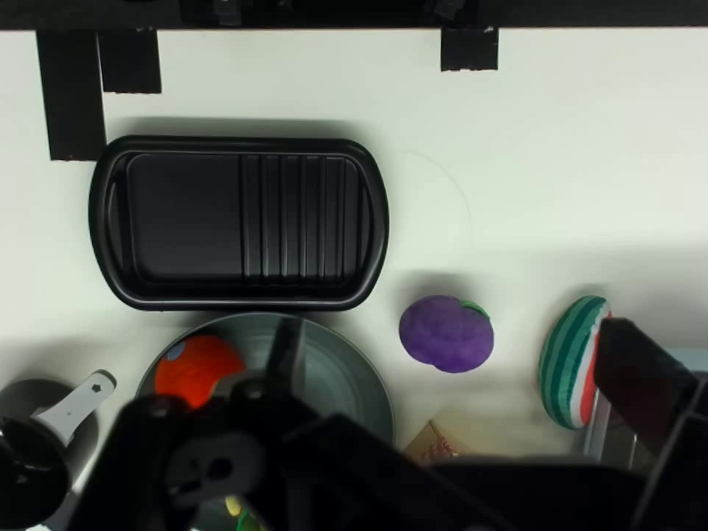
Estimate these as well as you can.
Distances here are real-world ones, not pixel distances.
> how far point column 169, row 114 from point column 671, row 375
44.4 cm
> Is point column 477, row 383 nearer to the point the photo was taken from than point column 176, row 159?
nope
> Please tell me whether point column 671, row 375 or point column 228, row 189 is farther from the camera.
point column 228, row 189
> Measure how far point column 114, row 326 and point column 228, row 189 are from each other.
17.7 cm
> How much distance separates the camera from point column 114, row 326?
51.7 cm
